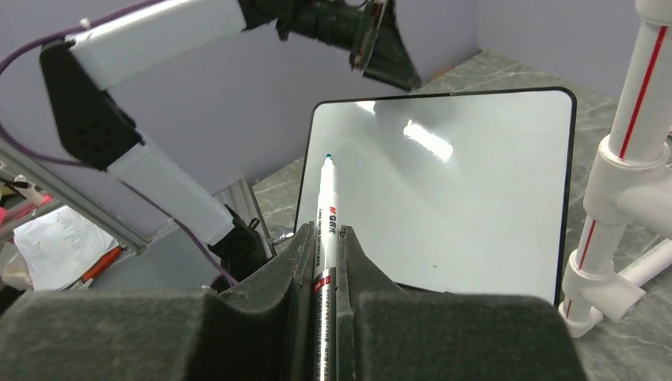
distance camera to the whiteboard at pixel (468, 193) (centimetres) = 49
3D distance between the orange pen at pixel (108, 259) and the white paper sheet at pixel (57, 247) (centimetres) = 20
